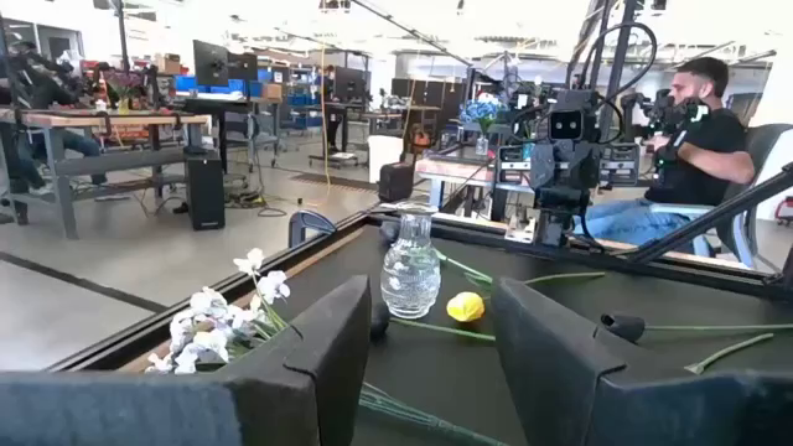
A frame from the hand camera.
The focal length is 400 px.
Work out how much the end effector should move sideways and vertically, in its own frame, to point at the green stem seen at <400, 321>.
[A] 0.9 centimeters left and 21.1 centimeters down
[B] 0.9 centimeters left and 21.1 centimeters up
A
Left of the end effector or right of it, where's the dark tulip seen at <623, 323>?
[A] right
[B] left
A
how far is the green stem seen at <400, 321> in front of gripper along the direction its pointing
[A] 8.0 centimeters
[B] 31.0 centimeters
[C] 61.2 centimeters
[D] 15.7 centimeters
B
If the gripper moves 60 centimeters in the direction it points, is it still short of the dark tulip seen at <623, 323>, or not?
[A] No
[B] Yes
A
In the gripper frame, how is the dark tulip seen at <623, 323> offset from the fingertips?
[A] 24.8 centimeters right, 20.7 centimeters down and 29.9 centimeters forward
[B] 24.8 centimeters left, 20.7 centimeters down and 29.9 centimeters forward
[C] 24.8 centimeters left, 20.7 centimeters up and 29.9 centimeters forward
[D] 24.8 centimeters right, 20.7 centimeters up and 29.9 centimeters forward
A
